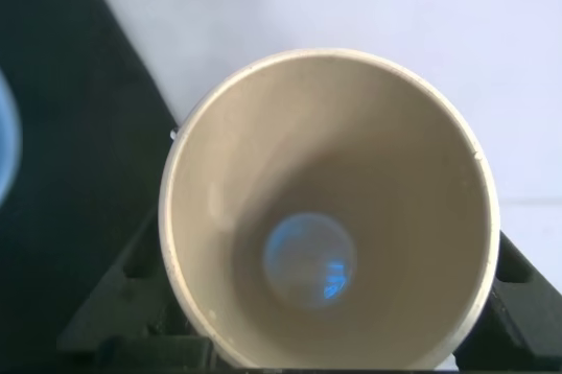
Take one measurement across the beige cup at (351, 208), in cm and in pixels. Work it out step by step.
Actual span ~ 7.2 cm
Endpoints: (160, 208), (497, 208)
Span in pixels = 497 - 160 = 337 px
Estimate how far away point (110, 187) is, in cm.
26.2
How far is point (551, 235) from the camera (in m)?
0.36
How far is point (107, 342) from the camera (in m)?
0.06
